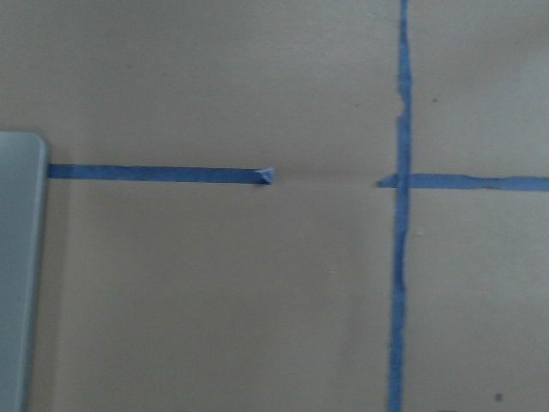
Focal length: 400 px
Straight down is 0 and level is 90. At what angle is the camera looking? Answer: 3 degrees
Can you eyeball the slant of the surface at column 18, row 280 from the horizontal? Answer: 1 degree
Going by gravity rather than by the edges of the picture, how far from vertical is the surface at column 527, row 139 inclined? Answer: 90 degrees
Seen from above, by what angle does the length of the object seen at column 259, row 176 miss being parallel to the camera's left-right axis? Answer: 1 degree
